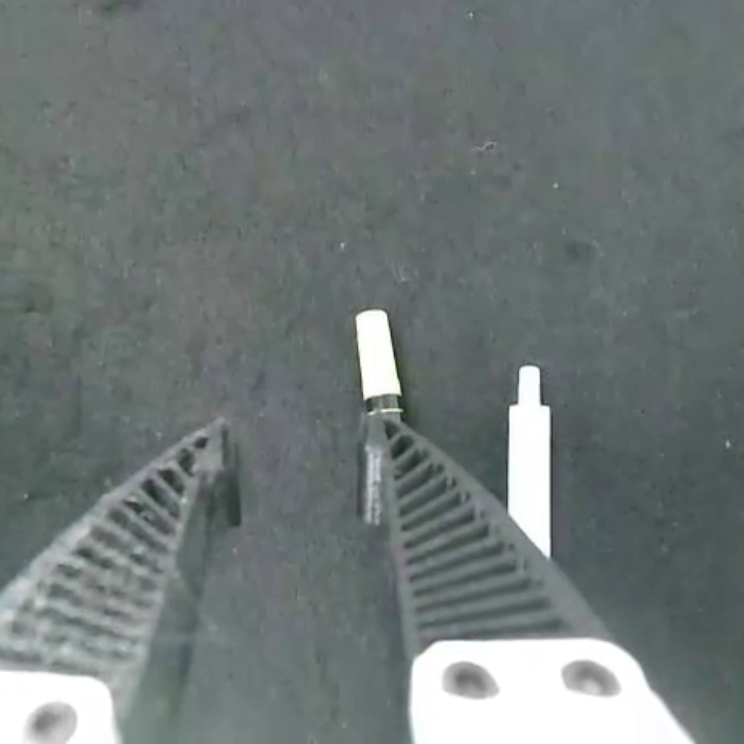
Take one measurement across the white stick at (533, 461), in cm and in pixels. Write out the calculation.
Actual size ≈ 1.0 cm
Opposite edges: (508, 461), (548, 461)
Apparent size = 548 - 508 = 40 px
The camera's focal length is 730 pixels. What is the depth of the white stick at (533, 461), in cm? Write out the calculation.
Depth = focal length * actual size / apparent size = 730 * 1.0 / 40 = 18.2 cm
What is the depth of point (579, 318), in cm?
21.5
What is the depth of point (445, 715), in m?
0.073
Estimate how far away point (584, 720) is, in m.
0.074
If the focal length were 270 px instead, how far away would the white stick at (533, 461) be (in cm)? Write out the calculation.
Depth = focal length * actual size / apparent size = 270 * 1.0 / 40 = 6.8 cm
